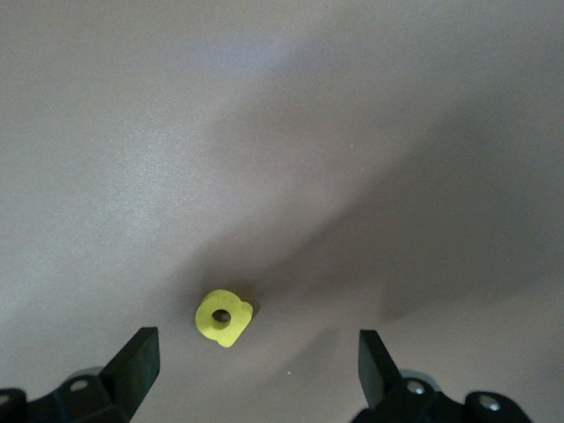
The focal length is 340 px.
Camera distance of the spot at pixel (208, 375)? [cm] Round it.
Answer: 19 cm
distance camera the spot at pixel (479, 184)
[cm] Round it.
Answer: 16 cm
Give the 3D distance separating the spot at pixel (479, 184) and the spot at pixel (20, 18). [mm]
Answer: 222 mm
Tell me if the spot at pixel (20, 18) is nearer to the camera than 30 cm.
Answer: yes
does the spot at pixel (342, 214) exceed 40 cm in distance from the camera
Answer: no
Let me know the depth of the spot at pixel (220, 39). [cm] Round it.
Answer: 15 cm
